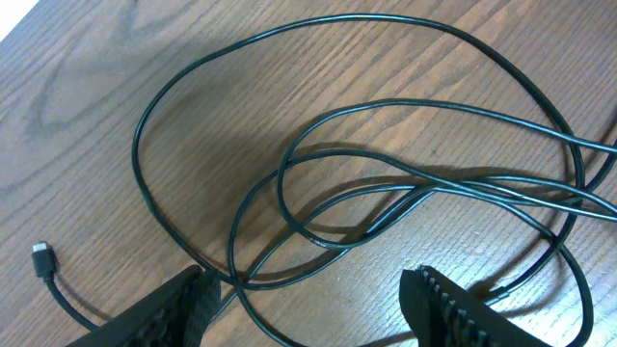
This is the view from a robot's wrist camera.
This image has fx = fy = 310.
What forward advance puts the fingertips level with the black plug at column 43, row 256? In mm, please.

118mm

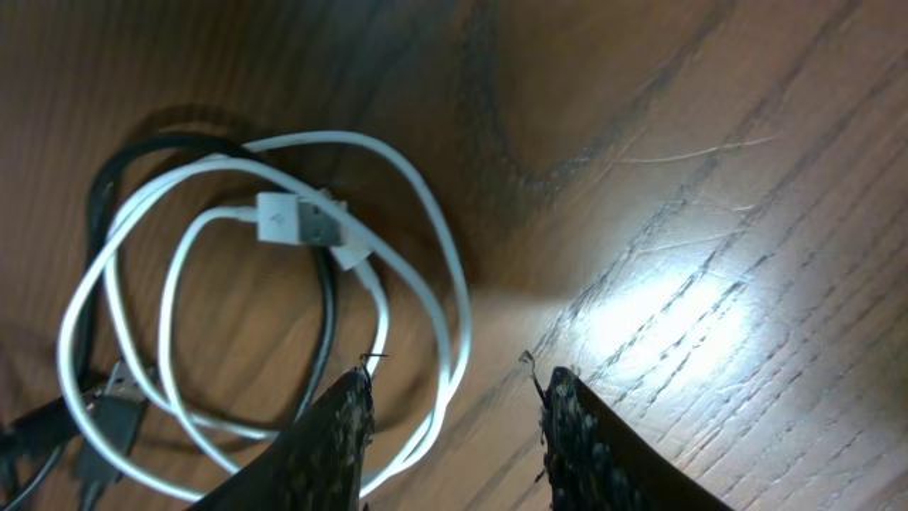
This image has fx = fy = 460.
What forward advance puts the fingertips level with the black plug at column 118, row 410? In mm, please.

53mm

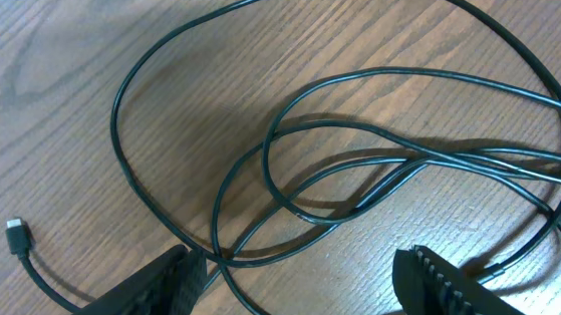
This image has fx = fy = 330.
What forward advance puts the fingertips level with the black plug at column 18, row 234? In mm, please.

118mm

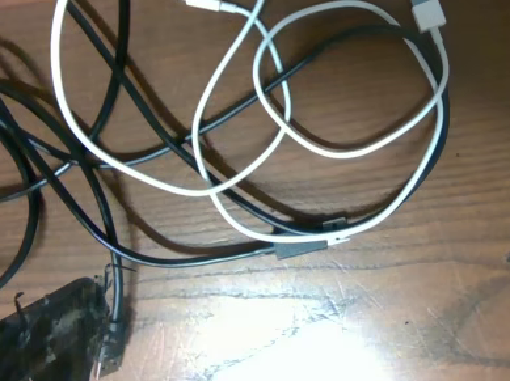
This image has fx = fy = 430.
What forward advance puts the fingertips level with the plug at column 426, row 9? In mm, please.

156mm

